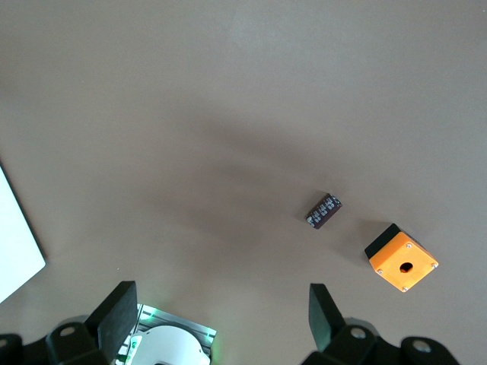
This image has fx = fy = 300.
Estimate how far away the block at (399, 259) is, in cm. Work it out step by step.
True size ≈ 8.3 cm
Edges: (382, 277), (417, 241)
Size in the image = √((417 - 382)² + (277 - 241)²) = 50 px
Distance from the camera = focal length · true size / size in the image = 300 · 8.3 / 50 = 49.8 cm
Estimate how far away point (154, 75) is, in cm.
47.5
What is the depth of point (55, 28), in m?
0.462
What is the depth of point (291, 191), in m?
0.523
